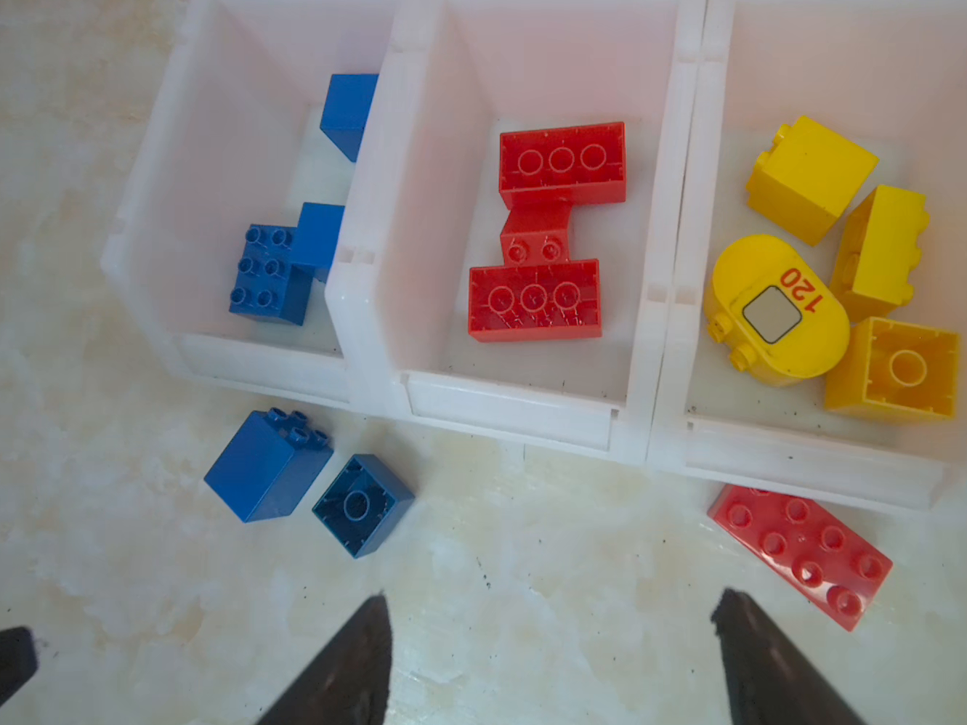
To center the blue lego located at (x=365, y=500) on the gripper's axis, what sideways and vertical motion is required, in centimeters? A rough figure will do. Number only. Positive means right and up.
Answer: (-9, -7)
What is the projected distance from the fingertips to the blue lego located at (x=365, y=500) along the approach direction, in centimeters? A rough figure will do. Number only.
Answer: 11
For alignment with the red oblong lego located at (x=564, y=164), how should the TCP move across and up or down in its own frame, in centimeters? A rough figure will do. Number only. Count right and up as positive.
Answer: (1, 6)
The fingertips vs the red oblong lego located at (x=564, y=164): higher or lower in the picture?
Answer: Lower
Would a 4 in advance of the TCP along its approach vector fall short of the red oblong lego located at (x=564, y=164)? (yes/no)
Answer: Yes
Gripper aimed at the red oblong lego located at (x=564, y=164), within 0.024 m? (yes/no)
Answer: No
